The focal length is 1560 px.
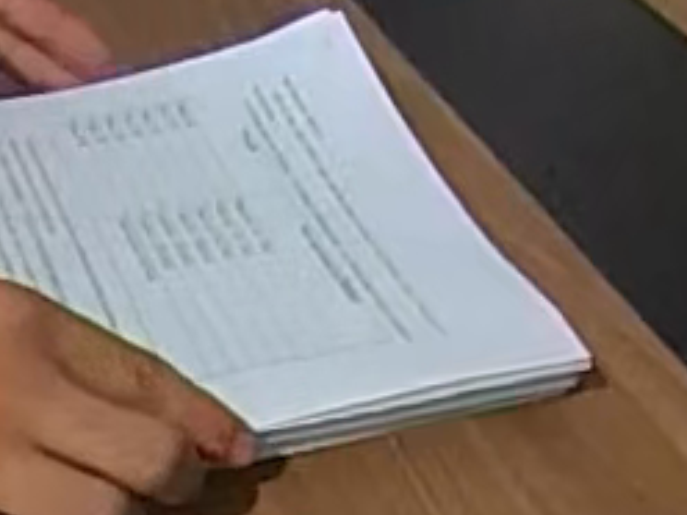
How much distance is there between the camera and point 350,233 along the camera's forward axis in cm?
56.1

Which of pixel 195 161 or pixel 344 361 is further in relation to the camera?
pixel 195 161

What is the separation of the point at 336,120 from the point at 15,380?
24.2 cm

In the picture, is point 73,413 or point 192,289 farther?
point 192,289

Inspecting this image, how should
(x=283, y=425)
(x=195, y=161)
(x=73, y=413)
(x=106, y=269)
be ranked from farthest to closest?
(x=195, y=161) > (x=106, y=269) > (x=283, y=425) > (x=73, y=413)

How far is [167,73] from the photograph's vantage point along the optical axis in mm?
634

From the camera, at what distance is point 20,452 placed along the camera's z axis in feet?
1.338

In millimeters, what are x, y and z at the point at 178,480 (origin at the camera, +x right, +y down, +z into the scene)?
(-45, 61, 425)

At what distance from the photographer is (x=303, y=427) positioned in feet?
1.584

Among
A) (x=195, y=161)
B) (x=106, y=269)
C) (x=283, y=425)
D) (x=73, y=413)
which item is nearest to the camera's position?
(x=73, y=413)

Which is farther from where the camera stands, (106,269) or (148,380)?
(106,269)

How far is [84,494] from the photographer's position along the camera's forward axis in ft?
1.364

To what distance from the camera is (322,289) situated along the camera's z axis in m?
0.532

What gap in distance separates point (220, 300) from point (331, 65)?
149 mm

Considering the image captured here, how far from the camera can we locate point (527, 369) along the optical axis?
0.512m

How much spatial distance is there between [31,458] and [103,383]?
1.29 inches

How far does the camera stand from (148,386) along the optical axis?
0.442 m

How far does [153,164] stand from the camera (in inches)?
23.08

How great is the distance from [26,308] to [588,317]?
22.0 centimetres

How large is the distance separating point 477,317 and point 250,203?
0.101 m

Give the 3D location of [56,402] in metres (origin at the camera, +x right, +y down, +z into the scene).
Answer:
(-0.077, 0.039, 0.415)

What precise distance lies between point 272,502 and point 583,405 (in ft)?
0.373

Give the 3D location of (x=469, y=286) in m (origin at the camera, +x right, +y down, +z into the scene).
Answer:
(0.043, 0.010, 0.536)
